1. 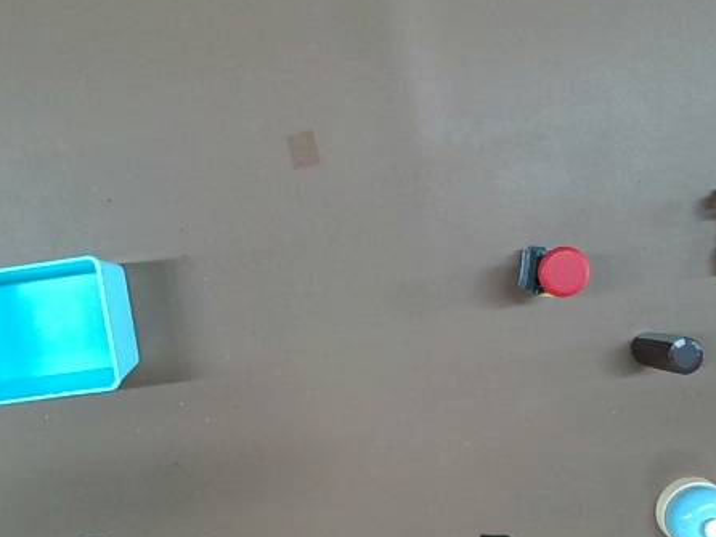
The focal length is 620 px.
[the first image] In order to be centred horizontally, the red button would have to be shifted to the left.
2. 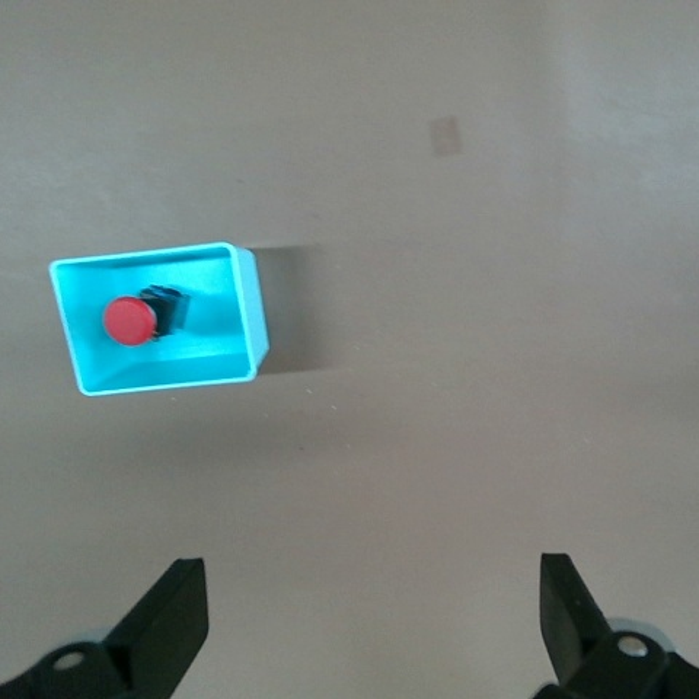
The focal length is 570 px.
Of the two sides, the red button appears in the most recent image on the left.
